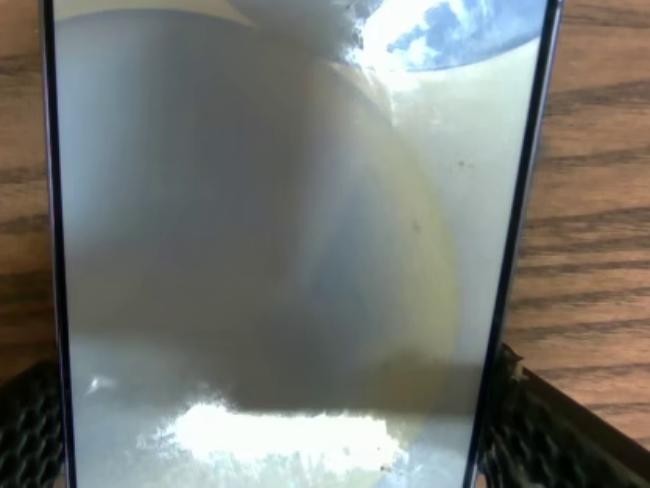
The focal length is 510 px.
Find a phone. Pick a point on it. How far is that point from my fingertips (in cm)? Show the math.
Where the fingertips would meet: at (248, 387), depth: about 9.5 cm
Phone: at (300, 69), depth: about 7.3 cm
Forward = object depth - fingertip depth = 7.3 - 9.5 = -2.2 cm
Right of the fingertips: about 0.8 cm
Down from the fingertips: about -5.4 cm
Total distance = sqrt(forward^2 + right^2 + down^2) = sqrt((-2.2)^2 + 0.8^2 + (-5.4)^2) = 5.9 cm
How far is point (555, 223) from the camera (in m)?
0.089
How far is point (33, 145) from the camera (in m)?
0.086
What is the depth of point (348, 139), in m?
0.076
